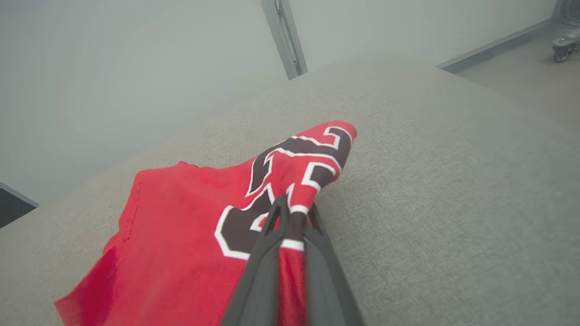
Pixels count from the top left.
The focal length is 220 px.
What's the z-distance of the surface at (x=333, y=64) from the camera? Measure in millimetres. ~362 mm
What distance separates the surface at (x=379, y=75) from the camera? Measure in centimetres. ~28.7 cm
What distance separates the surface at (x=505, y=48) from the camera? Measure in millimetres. ~773 mm
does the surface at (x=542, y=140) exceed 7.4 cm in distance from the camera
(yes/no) yes
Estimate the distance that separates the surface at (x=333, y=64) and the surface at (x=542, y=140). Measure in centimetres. ~28.5 cm
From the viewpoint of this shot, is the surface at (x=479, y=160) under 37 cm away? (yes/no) yes
